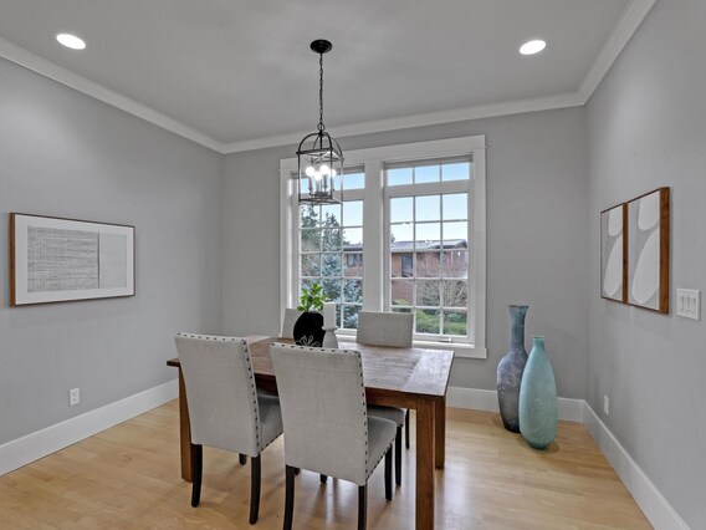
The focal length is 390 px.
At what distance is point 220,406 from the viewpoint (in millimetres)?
2021

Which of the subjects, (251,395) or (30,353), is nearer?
(251,395)

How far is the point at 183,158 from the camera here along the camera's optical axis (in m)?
3.93

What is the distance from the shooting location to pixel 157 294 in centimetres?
362

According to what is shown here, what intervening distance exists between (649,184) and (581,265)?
4.22 feet

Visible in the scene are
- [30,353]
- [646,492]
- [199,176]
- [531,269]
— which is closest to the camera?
[646,492]

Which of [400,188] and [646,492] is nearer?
[646,492]

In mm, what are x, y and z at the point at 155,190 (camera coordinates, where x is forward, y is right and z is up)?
(3596, -1863, 698)

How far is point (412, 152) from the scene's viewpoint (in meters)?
3.73

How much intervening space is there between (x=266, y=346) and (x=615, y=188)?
2580 millimetres

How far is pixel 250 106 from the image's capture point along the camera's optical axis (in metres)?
3.42

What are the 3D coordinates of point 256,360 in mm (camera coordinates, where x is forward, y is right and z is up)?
(2377, -597, -586)

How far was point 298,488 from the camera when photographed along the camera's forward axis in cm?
232

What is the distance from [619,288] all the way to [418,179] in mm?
1935

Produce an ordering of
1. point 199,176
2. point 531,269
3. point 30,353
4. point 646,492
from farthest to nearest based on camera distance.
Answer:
point 199,176 > point 531,269 > point 30,353 > point 646,492

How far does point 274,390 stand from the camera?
7.03ft

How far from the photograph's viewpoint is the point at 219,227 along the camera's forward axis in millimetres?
4441

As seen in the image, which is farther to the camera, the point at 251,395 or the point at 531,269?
the point at 531,269

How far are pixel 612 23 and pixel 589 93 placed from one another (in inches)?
32.8

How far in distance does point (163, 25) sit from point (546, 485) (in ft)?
11.7

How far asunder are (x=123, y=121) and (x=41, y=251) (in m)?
1.33

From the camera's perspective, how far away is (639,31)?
7.36 ft

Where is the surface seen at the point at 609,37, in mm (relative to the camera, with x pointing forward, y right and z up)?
(2488, 1583, 1404)
